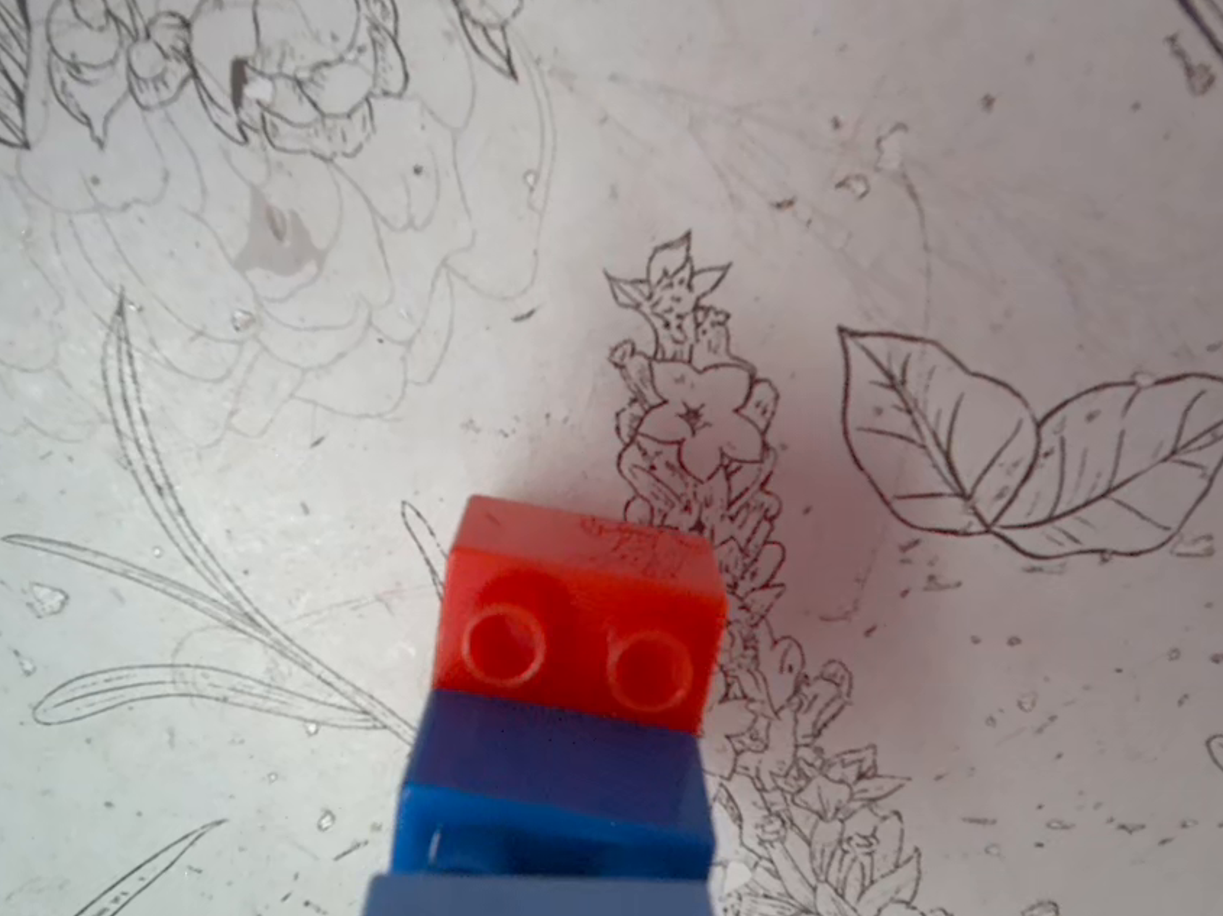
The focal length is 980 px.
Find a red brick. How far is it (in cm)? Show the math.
Position in the image: (578, 630)
Edges: (443, 589), (722, 640)
Apparent size = √((722 - 443)² + (640 - 589)²) = 284 px
Real size ≈ 3.2 cm
Distance from the camera = focal length × real size / apparent size = 980 × 3.2 / 284 = 11.0 cm
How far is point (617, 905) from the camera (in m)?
0.087
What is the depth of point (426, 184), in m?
0.151
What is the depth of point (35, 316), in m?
0.161
